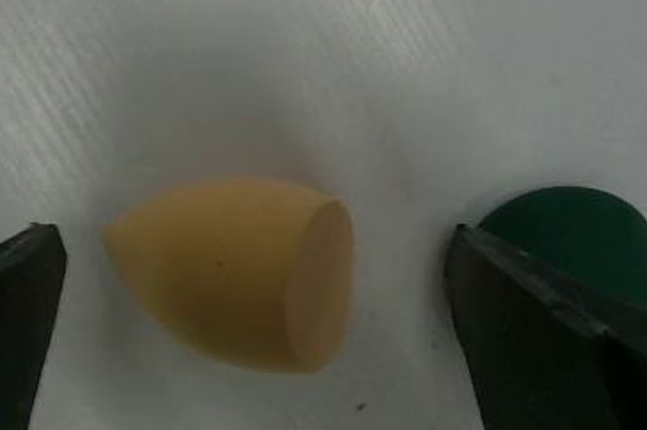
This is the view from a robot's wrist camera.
left/right shift for the dark green disc at [576, 242] ... 77 mm right
gripper approach distance the dark green disc at [576, 242] ... 9 mm
Euclidean distance to the orange-tan egg-shaped sponge at [237, 272] from fingertips ... 18 mm
